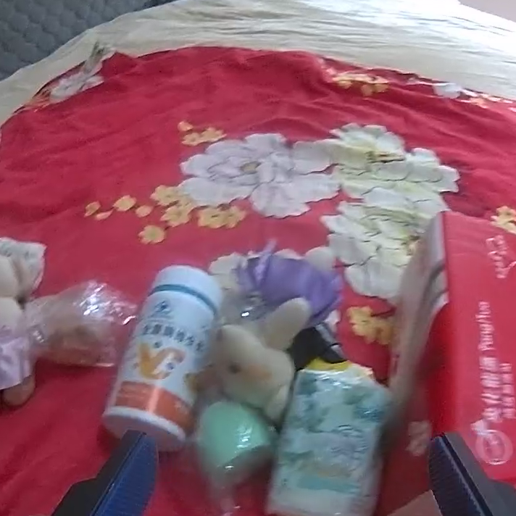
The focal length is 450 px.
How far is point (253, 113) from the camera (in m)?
0.519
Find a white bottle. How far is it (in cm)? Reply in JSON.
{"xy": [161, 363], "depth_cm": 23.7}
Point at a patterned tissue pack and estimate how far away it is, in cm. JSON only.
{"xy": [332, 450], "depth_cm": 21.8}
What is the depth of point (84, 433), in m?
0.239
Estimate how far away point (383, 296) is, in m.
0.325
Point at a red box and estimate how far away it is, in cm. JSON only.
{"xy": [488, 359], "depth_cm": 19.7}
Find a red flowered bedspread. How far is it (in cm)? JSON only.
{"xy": [234, 127], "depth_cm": 49.4}
